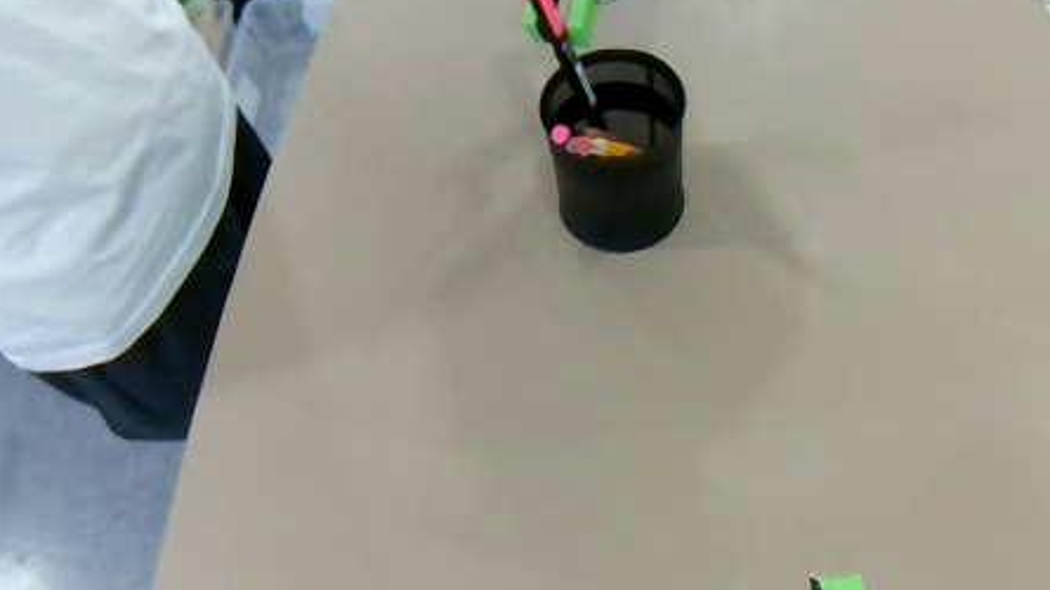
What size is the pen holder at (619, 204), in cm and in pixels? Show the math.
Real span ≈ 12.4 cm
Edge pixels: (613, 50), (613, 251)
Span in the image = 251 - 50 = 201 px
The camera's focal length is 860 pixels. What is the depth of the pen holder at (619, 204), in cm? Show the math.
Distance = focal length · real span / span in the image = 860 · 12.4 / 201 = 53.1 cm
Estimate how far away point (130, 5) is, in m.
0.566
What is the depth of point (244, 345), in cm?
54.3
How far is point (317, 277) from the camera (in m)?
0.557
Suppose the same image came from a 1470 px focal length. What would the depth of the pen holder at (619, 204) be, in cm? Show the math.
Distance = focal length · real span / span in the image = 1470 · 12.4 / 201 = 90.7 cm
